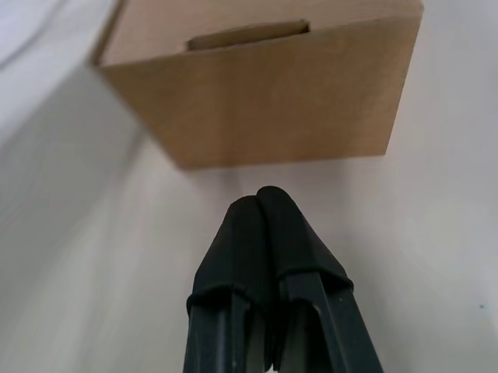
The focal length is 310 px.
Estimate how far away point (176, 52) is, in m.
0.086
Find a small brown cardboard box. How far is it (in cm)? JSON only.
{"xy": [236, 81], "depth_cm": 9.3}
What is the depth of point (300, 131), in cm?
11.0
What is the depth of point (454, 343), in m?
0.084
